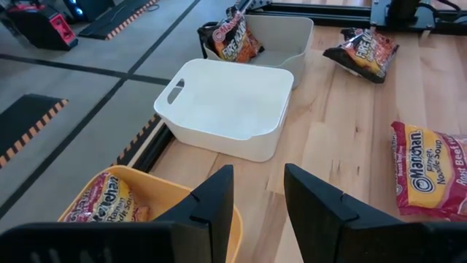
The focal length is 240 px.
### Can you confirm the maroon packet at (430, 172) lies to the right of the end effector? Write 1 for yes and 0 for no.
1

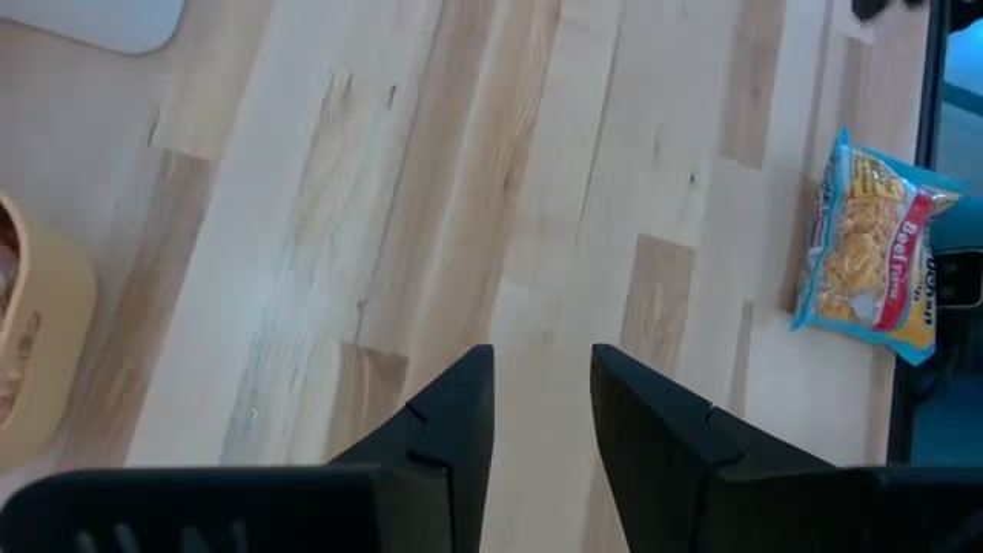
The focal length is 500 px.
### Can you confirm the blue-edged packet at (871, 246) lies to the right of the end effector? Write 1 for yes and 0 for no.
1

